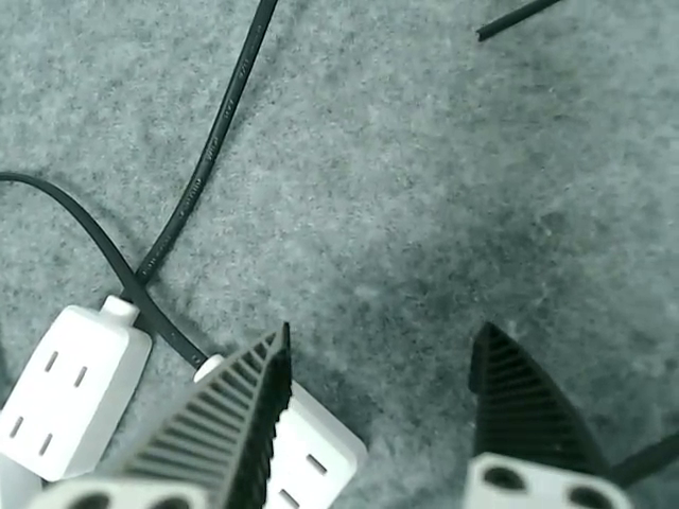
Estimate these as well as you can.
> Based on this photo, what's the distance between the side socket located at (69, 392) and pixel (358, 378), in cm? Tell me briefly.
Around 9.0cm, point to point.
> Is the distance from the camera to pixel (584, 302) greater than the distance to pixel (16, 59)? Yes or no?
no
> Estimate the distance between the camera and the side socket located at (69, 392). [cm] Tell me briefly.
Looks like 14.9cm.
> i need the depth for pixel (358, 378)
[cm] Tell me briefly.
Maybe 15.4cm.
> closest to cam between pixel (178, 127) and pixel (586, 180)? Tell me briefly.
Pixel (586, 180), I think.
